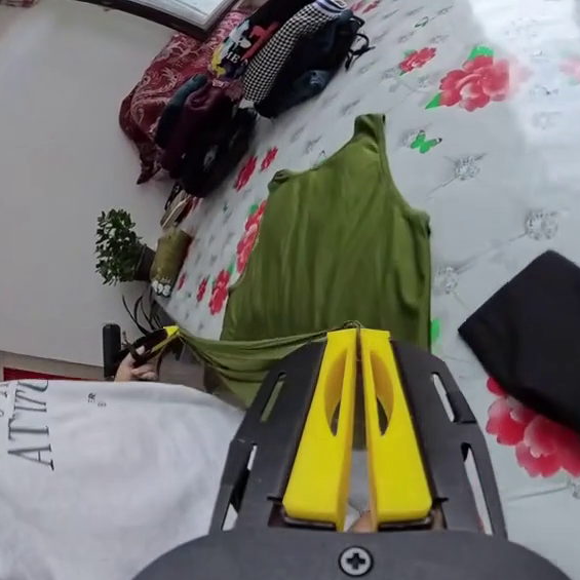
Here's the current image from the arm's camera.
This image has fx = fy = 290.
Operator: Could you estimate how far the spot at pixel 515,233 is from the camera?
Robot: about 284 millimetres
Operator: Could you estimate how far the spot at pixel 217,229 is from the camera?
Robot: about 1257 millimetres
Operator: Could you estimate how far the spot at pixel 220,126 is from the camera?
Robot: about 1231 millimetres
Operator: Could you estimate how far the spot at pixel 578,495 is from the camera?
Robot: about 136 millimetres
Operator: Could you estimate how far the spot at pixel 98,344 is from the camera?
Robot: about 2209 millimetres
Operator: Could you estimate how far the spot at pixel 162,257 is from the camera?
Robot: about 1618 millimetres
